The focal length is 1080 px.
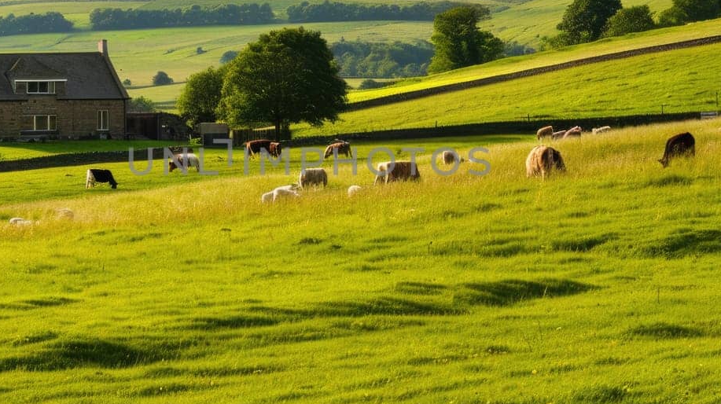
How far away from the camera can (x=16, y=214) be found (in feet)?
111

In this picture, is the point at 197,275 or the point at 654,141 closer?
the point at 197,275

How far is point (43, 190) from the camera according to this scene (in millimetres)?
47928

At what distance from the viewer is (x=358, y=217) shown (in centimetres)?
2665

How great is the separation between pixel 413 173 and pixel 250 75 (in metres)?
40.8

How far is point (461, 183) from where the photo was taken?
95.6 feet

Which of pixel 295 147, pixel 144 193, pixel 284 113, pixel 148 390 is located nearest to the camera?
pixel 148 390

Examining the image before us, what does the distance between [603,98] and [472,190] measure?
146ft

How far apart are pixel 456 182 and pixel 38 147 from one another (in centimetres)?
5015

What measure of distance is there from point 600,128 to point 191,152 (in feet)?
86.9

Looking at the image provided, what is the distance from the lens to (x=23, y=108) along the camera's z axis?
78.4 metres

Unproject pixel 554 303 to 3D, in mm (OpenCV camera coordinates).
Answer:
(3275, 1702, 18508)

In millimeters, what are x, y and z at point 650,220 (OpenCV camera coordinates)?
(6353, 396, 24041)

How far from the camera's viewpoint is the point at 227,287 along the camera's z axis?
2025 cm

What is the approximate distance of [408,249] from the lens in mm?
23377

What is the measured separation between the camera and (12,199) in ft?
148

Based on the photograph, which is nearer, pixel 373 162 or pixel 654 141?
pixel 654 141

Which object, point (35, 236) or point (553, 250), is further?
point (35, 236)

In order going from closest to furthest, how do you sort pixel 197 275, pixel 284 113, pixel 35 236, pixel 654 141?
pixel 197 275 < pixel 35 236 < pixel 654 141 < pixel 284 113

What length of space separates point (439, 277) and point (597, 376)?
711cm

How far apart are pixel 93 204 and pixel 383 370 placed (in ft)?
76.9

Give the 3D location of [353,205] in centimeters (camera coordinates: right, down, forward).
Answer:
(-19, 9, 2801)

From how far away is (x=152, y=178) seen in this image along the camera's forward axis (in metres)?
51.5
